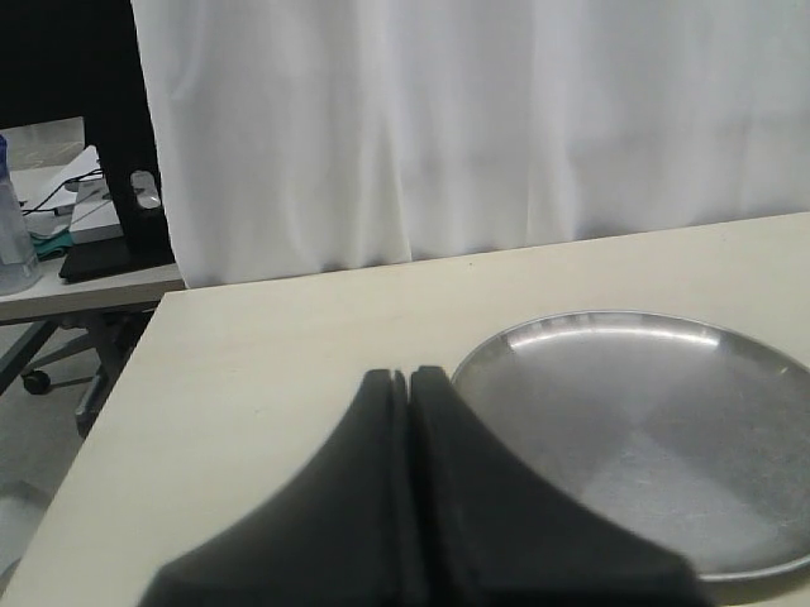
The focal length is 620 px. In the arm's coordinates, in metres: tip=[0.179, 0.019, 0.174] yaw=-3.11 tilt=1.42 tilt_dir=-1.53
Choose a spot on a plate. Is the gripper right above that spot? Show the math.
Plate: at (633, 419)
Spot straight below the gripper: below the image
Gap right in the image ≈ 0.142 m
Gap up in the image ≈ 0.234 m
Image right, in the arm's axes = (cos(yaw), sin(yaw)) = (cos(-3.11), sin(-3.11)) = (-1.000, -0.032)
Image up, in the arm's axes = (-sin(yaw), cos(yaw)) = (0.032, -1.000)
Move = gap right × image right + gap up × image up = 0.142 × (-1.000, -0.032) + 0.234 × (0.032, -1.000) = (-0.135, -0.239) m
Target = tip + move = (0.179, 0.019) + (-0.135, -0.239) = (0.044, -0.220) m
Distance to move = √((-0.135)² + (-0.239)²) = 0.274 m
Lined up (within 0.02 m)? 0.274 ≥ 0.02, so no
